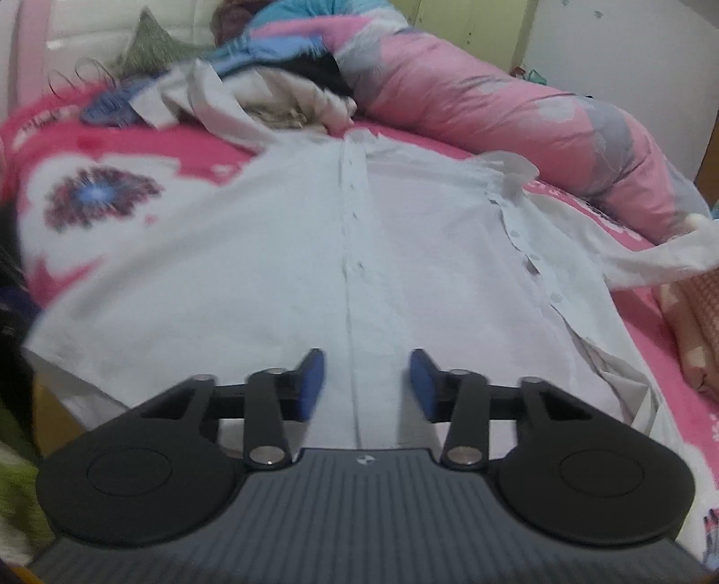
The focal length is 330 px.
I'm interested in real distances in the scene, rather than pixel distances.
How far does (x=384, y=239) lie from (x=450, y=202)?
169mm

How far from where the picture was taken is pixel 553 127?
58.6cm

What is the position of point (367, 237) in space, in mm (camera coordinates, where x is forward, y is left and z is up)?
(279, -2, 35)

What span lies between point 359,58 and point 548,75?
2126 millimetres

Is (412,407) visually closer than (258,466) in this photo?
No

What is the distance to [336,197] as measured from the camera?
327 mm

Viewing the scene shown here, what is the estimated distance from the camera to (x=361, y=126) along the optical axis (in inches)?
26.12

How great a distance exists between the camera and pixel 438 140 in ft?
2.282

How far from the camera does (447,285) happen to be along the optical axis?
0.830ft

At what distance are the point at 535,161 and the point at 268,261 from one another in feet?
2.143

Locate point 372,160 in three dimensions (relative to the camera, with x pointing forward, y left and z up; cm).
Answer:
(45.1, -1.0, 16.8)

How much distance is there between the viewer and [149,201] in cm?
26.3

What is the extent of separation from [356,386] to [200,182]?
277 millimetres

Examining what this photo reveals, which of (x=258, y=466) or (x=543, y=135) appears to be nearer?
(x=258, y=466)

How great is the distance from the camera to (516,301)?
0.817 feet

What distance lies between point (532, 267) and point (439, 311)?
0.490 ft

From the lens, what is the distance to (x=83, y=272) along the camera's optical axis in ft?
0.577

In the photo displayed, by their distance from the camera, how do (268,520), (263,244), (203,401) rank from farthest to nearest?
(263,244) → (203,401) → (268,520)

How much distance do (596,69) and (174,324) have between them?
2802 mm

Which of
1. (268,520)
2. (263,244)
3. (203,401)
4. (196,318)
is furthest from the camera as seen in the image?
(263,244)

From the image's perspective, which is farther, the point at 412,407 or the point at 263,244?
the point at 263,244

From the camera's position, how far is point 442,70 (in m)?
0.612

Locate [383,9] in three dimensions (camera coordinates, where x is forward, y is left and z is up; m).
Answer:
(0.761, -0.053, 0.809)
